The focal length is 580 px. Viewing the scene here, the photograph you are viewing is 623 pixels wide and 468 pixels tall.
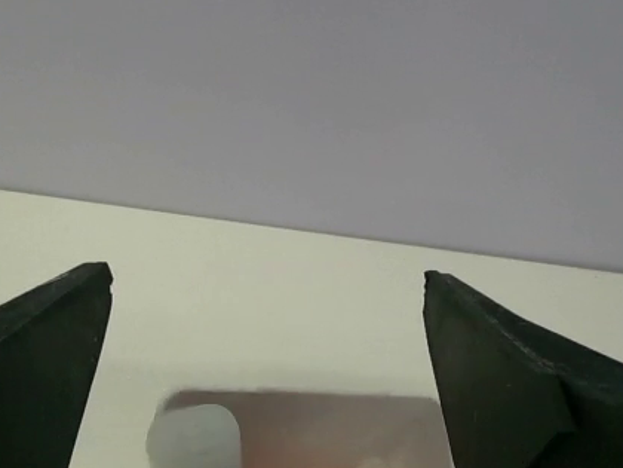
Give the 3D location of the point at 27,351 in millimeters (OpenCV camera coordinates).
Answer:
(-51, 21, 103)

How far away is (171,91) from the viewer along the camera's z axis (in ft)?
1.13

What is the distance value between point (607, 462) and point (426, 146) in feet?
1.10

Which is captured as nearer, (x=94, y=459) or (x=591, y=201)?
(x=94, y=459)

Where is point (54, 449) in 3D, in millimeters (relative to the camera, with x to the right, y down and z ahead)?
(-52, 44, 116)

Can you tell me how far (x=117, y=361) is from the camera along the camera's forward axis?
321 mm

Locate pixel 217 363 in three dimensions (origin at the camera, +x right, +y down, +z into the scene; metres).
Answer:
(-0.055, 0.075, 0.338)

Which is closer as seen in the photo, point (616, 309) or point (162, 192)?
point (162, 192)

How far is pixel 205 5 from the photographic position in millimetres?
309

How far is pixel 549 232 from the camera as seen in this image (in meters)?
0.46

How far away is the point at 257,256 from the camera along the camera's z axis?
40.6cm

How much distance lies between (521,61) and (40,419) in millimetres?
329

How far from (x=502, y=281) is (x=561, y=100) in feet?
0.48

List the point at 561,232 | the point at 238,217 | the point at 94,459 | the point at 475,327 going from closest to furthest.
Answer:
the point at 475,327 < the point at 94,459 < the point at 238,217 < the point at 561,232

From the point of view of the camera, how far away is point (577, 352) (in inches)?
3.71

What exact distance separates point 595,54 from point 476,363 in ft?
1.01

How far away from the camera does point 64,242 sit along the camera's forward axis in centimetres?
37.0

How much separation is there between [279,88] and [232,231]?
4.56 inches

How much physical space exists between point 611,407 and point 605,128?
373 millimetres

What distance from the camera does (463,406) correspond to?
0.12m

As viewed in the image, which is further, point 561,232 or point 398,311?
point 561,232

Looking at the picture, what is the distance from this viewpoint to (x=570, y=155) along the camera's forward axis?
404 mm

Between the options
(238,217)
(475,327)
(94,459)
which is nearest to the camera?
(475,327)
